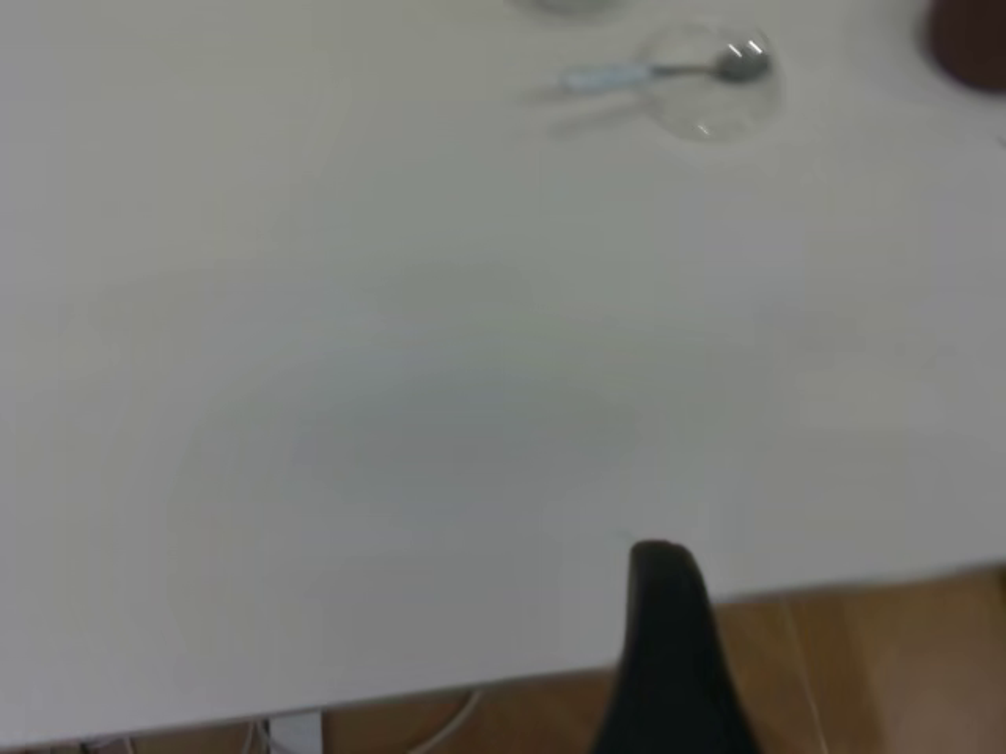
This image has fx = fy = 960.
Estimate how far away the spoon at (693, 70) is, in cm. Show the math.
Actual span ≈ 12.4 cm
Opposite edges: (569, 91), (769, 58)
Span in the image = √((769 - 569)² + (91 - 58)²) = 203 px
Distance = focal length × actual span / span in the image = 960 × 12.4 / 203 = 58.6 cm
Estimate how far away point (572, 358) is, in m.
0.513
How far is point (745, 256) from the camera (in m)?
0.539
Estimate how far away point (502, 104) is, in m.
0.578
